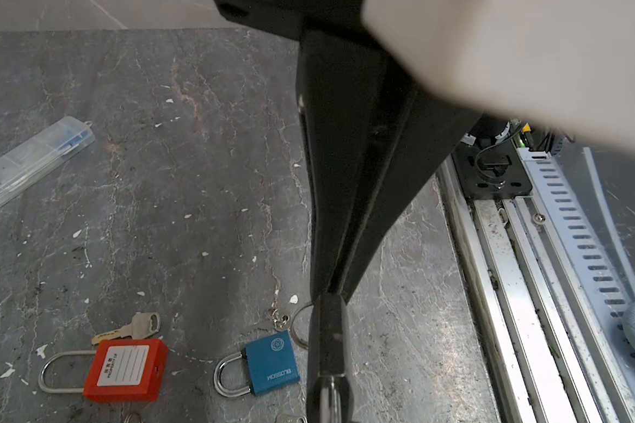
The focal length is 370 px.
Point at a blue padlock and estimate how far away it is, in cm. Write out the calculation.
Pixel: (270, 352)
Opposite edges: (213, 382), (293, 354)
Size in pixels = √((293 - 213)² + (382 - 354)²) = 85 px
Physical size ≈ 6.3 cm
Depth = focal length × physical size / size in pixels = 370 × 6.3 / 85 = 27.4 cm
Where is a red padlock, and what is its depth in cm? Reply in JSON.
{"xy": [128, 366], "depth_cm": 26.5}
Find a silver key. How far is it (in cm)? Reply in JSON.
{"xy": [143, 325], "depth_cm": 30.2}
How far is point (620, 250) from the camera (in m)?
0.34
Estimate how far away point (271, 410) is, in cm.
26.8
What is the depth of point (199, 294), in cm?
32.0
